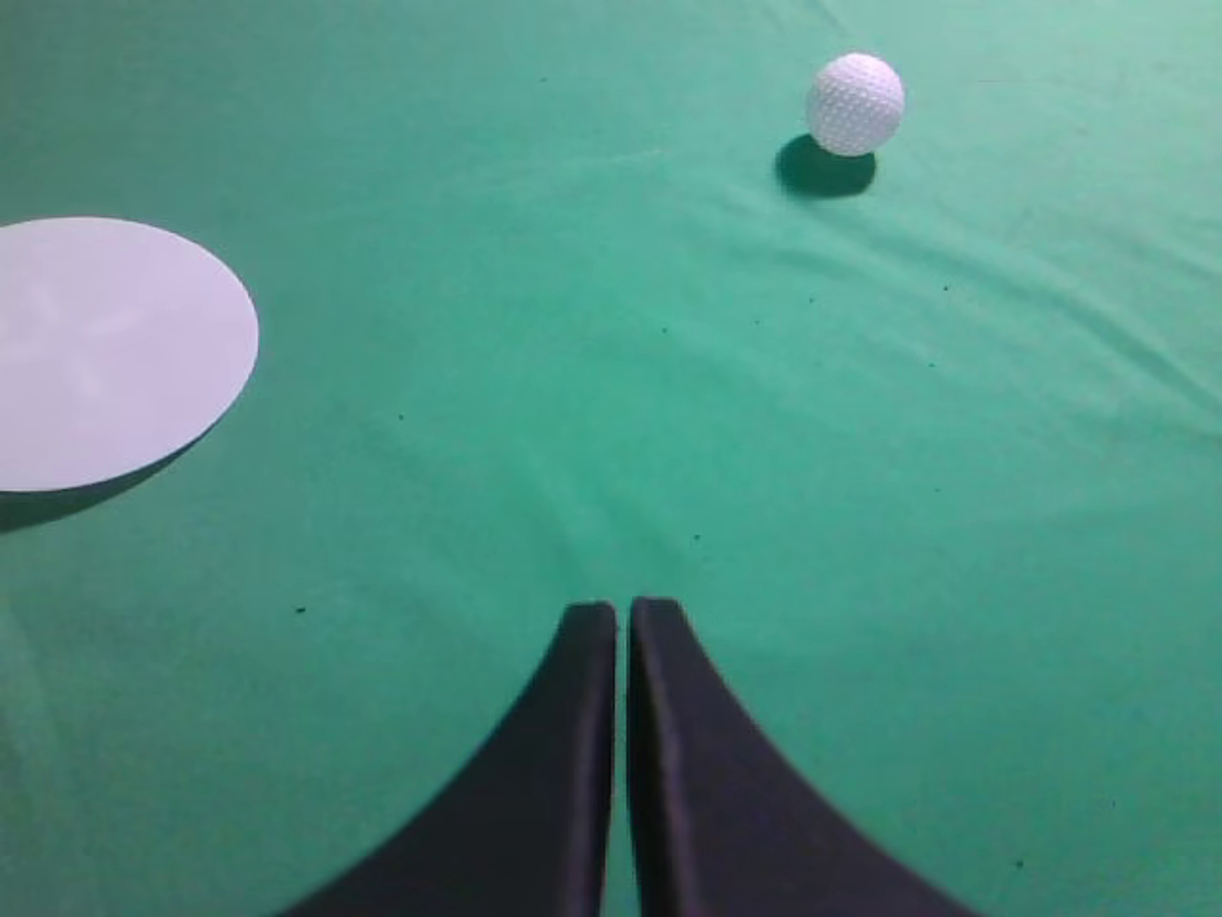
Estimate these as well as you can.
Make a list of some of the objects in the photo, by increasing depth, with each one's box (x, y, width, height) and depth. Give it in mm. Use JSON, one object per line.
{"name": "white round plate", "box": [0, 218, 258, 275], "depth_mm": 316}
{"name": "white golf ball", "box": [808, 53, 97, 104], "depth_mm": 378}

